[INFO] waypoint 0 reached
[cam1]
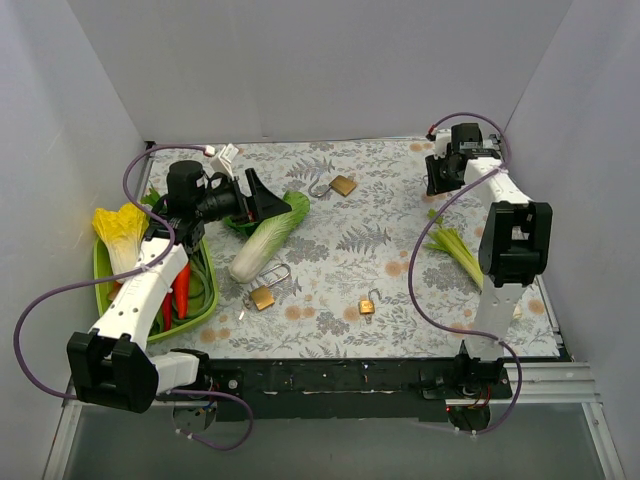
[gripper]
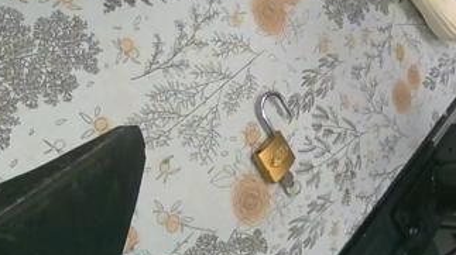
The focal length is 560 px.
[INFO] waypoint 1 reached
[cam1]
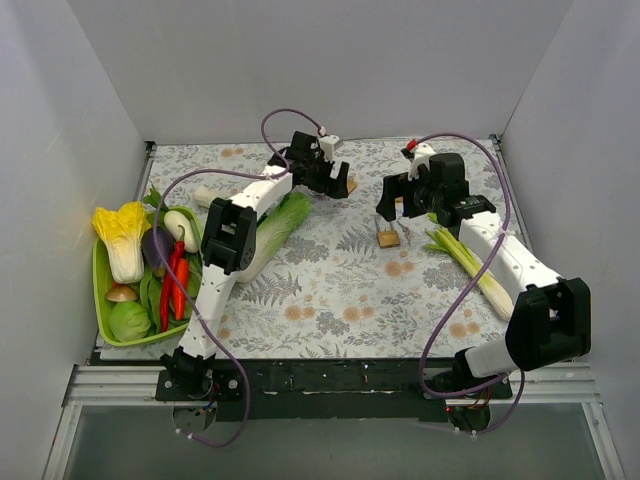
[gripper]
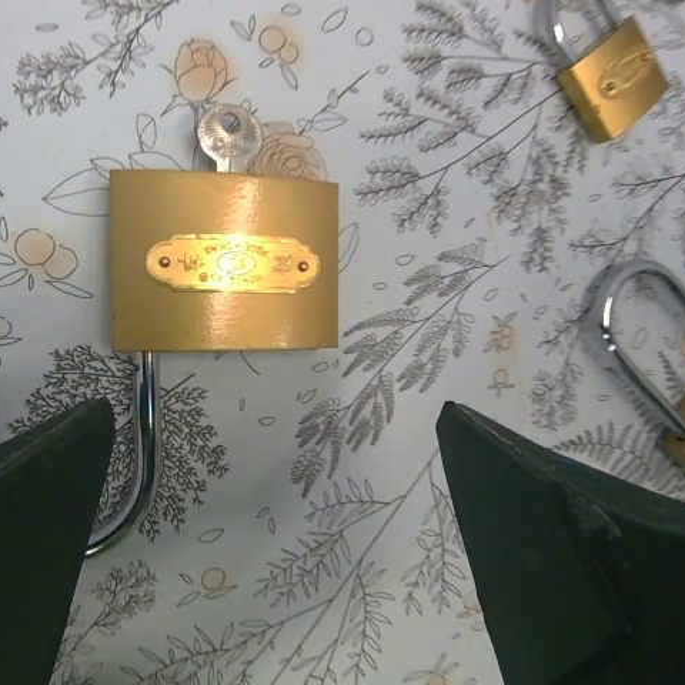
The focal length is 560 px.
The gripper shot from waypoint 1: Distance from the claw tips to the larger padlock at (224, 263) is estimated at 4.5 centimeters.
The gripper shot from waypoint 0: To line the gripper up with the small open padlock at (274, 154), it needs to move 3.0 centimeters to the left.
